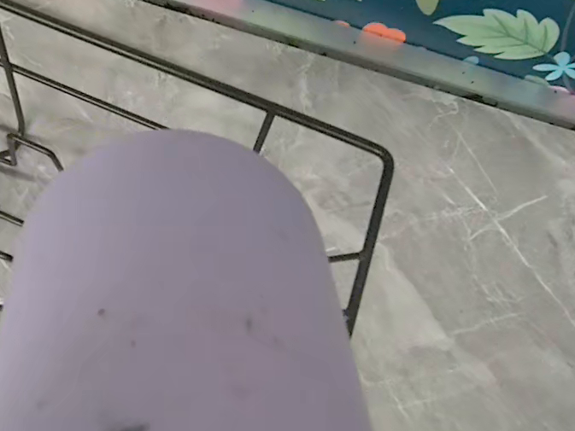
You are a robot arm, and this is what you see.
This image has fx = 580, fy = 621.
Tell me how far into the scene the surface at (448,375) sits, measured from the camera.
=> Maybe 0.394 m.
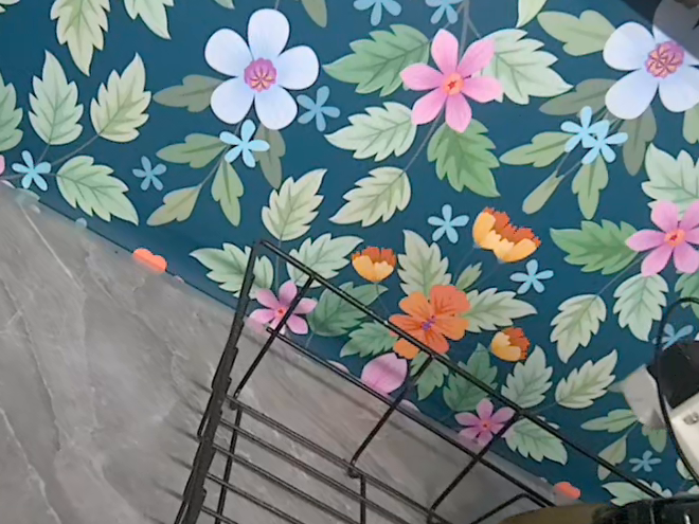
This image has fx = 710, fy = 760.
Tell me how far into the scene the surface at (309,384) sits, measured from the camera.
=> Maybe 0.625 m.
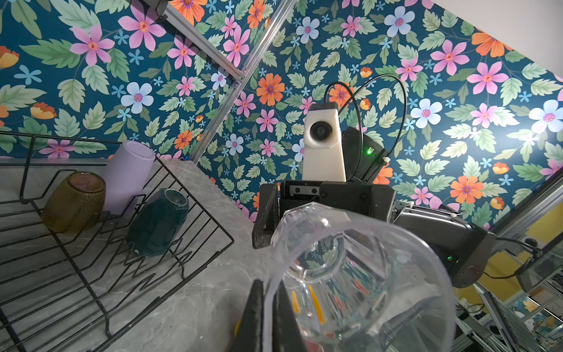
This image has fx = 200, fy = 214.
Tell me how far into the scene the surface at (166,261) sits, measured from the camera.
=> Maybe 0.433 m.
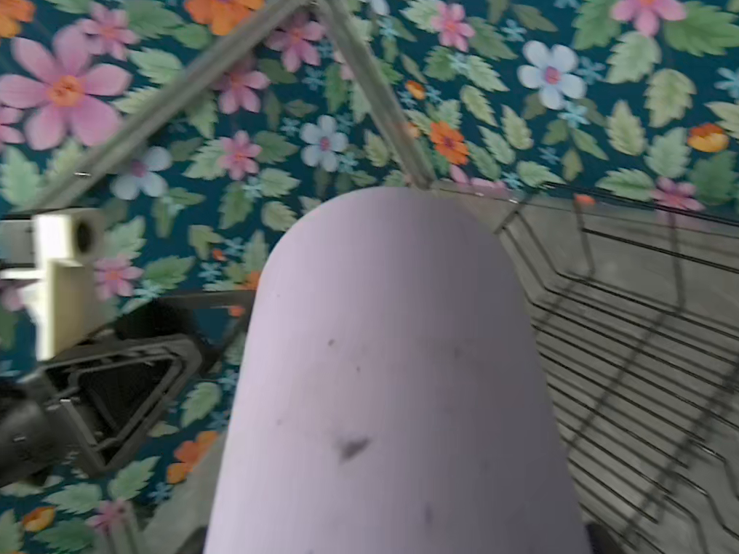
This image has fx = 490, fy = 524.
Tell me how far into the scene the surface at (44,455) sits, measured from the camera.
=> Maybe 0.318 m.
